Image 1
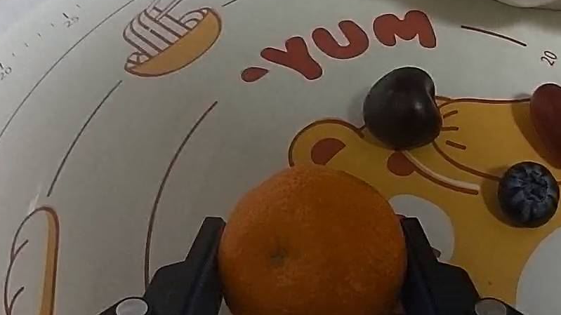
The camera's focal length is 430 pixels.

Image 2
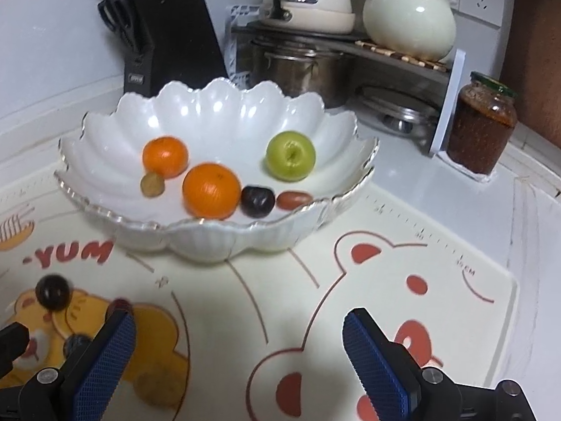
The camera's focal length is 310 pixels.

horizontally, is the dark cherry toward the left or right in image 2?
left
